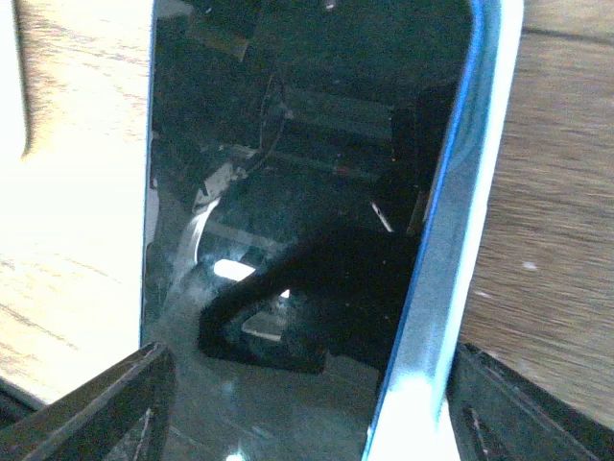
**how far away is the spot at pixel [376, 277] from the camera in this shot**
About 94mm

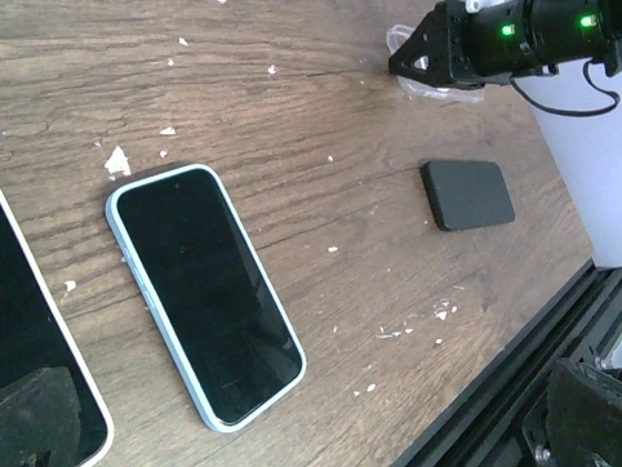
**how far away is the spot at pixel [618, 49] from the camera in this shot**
About 347mm

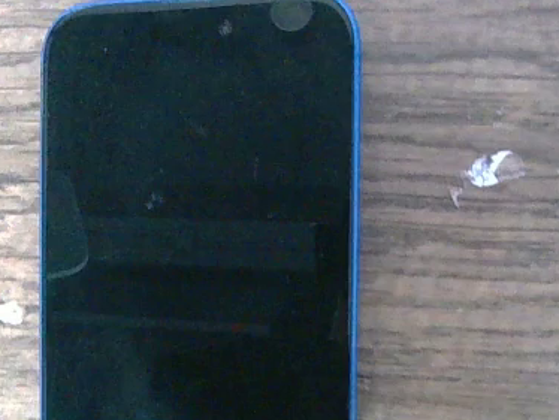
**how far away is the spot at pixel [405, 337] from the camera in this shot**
About 126mm

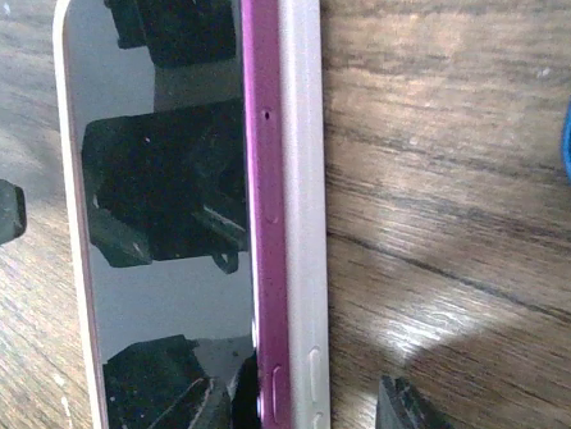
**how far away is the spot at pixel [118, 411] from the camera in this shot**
About 129mm

